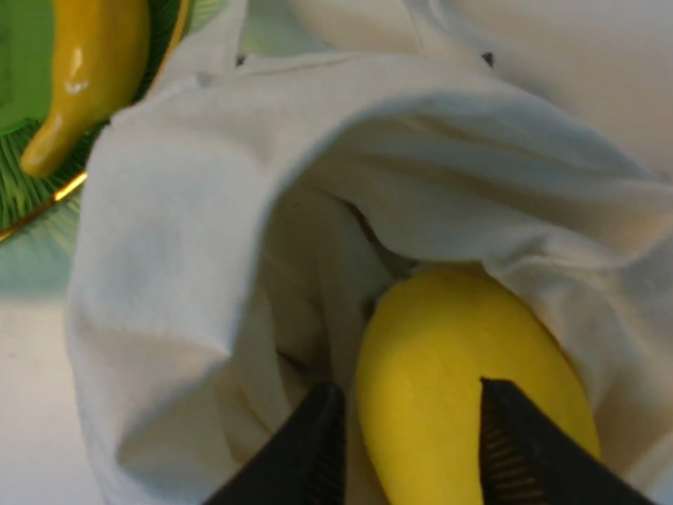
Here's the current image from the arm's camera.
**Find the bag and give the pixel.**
x=207, y=211

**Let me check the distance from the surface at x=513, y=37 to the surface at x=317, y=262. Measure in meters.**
About 0.13 m, straight-line.

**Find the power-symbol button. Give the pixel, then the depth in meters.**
I don't see a power-symbol button.

